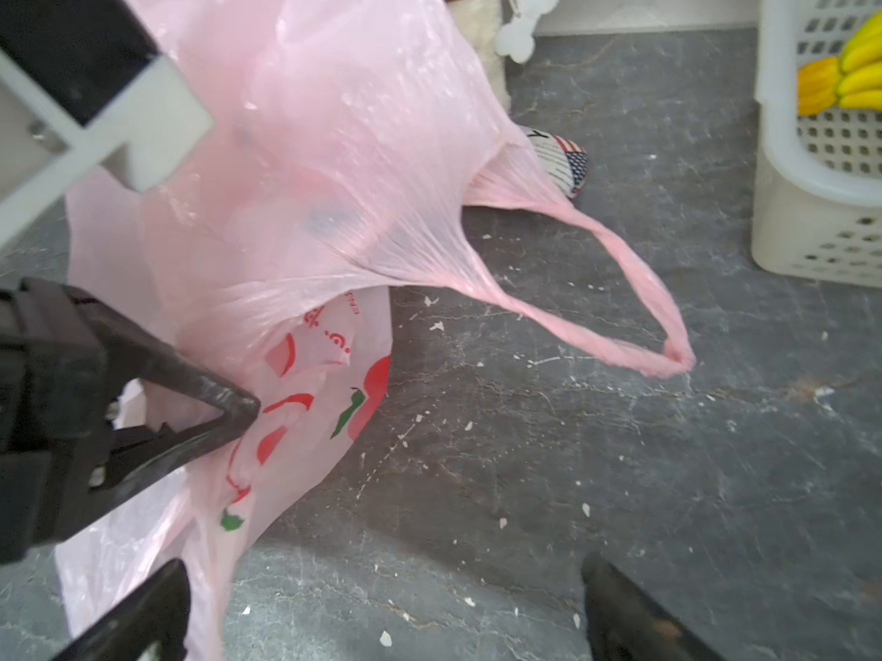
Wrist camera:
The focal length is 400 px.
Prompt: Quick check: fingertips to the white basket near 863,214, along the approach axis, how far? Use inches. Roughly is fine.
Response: Looks like 5 inches.

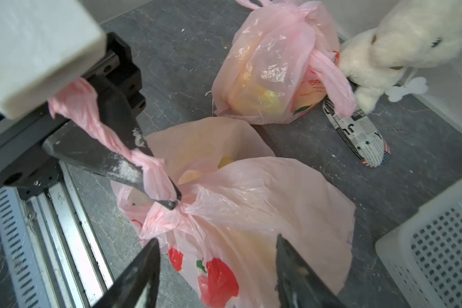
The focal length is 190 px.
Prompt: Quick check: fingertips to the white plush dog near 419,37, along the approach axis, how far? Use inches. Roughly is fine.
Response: Looks like 9 inches.

